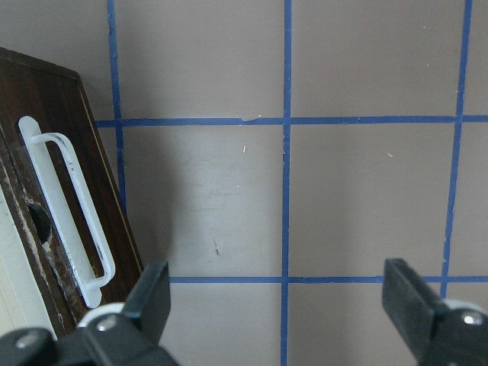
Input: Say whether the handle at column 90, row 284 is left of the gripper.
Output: yes
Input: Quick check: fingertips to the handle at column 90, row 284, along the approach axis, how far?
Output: 18.4 cm
